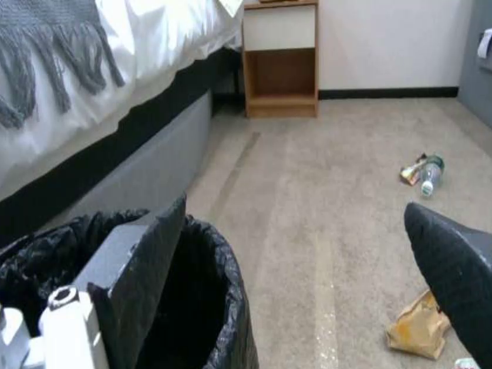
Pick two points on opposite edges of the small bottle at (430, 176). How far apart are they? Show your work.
True size ≈ 14.2 cm
Edges: (424, 196), (437, 156)
Apparent size = √((437 - 424)² + (196 - 156)²) = 42 px
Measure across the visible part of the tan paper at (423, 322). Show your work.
True size ≈ 8.6 cm
Edges: (399, 315), (446, 329)
Apparent size = √((446 - 399)² + (329 - 315)²) = 49 px
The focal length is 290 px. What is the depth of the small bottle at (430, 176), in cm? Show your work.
Depth = focal length × true size / apparent size = 290 × 14.2 / 42 = 98.0 cm
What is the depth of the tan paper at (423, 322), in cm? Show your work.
Depth = focal length × true size / apparent size = 290 × 8.6 / 49 = 50.9 cm
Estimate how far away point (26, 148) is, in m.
0.395
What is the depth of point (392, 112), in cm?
155.4
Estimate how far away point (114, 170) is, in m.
0.668
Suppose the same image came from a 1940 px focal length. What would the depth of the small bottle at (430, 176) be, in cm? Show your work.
Depth = focal length × true size / apparent size = 1940 × 14.2 / 42 = 655.9 cm
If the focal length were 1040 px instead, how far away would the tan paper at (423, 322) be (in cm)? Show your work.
Depth = focal length × true size / apparent size = 1040 × 8.6 / 49 = 182.5 cm
